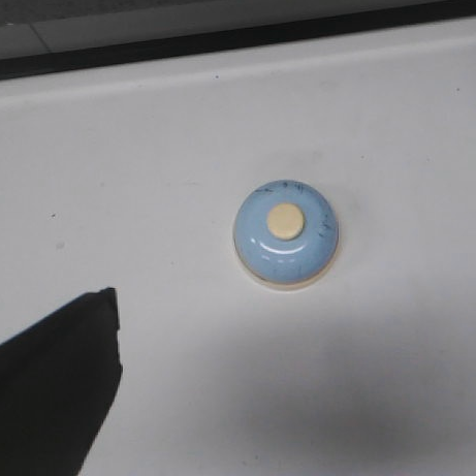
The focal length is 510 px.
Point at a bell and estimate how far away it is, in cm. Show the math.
Pixel: (285, 232)
Edges: (248, 196), (323, 271)
Apparent size = sqrt((323 - 248)**2 + (271 - 196)**2) = 106 px
Real size ~ 6.0 cm
Depth = focal length * real size / apparent size = 510 * 6.0 / 106 = 28.9 cm
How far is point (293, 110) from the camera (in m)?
0.34
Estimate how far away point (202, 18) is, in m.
0.33
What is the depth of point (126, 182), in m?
0.32
